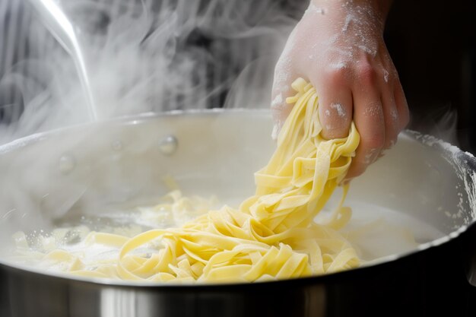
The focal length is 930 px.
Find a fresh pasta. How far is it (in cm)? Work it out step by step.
Pixel: (252, 224)
Edge pixels: (63, 270), (357, 144)
Size in the image = √((357 − 63)² + (270 − 144)²) = 320 px
Actual size ≈ 25.0 cm
Distance from the camera = focal length × actual size ÷ size in the image = 930 × 25.0 ÷ 320 = 72.7 cm
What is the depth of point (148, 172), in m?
0.935
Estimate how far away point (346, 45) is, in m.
0.713
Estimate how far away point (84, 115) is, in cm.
107.3
